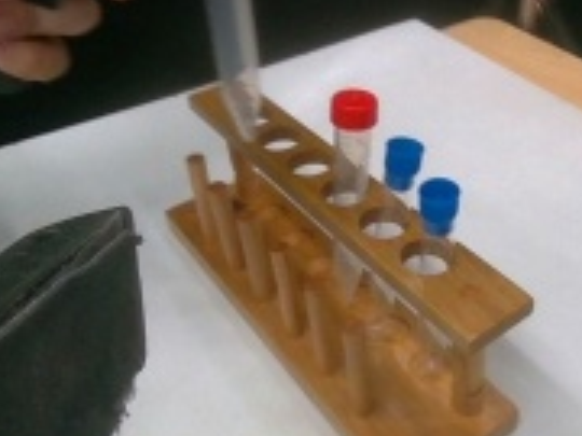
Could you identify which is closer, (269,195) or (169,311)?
(169,311)

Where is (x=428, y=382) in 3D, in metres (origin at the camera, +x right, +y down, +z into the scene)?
(0.065, 0.078, 0.327)

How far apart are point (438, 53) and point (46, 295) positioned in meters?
0.58

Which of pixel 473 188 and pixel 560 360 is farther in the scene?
pixel 473 188

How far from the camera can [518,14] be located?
157.8 centimetres

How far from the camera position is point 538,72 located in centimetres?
61.1

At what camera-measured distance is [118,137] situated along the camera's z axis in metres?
0.56

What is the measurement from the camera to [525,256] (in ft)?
1.33

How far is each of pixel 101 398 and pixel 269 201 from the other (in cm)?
36.6

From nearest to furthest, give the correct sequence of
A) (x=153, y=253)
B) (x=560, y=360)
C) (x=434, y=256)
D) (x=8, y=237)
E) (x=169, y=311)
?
(x=434, y=256) → (x=560, y=360) → (x=169, y=311) → (x=153, y=253) → (x=8, y=237)

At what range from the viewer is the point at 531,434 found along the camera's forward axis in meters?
0.31

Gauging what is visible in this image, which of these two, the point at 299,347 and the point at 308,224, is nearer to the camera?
the point at 299,347

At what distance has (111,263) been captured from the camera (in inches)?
3.41

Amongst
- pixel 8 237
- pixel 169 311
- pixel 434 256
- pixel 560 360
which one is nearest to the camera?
pixel 434 256

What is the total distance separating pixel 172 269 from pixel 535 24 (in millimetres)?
1407

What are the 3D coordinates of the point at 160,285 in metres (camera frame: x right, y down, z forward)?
(-0.073, 0.039, 0.424)

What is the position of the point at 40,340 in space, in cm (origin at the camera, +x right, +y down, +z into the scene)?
(-2.4, 1.2, 7.4)

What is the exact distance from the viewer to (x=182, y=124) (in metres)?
0.56

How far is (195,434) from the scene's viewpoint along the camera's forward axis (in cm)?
34.2

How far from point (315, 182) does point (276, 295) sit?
0.07m

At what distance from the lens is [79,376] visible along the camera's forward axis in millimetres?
81

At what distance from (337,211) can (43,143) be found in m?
0.32

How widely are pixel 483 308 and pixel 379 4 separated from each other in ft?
4.50
